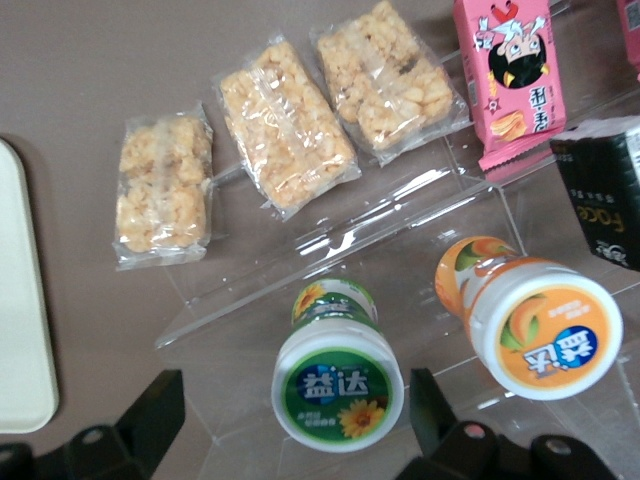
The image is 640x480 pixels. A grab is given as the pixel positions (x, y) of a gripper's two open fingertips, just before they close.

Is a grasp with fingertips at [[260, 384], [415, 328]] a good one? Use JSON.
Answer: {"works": true}

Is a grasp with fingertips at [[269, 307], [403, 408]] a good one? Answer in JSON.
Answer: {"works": true}

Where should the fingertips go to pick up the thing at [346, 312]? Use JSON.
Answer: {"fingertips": [[260, 358], [415, 362]]}

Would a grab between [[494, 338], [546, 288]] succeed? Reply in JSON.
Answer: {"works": false, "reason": "too_narrow"}

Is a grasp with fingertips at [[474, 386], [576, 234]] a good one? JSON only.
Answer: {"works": true}

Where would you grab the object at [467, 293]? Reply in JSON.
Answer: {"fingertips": [[461, 370], [576, 247]]}

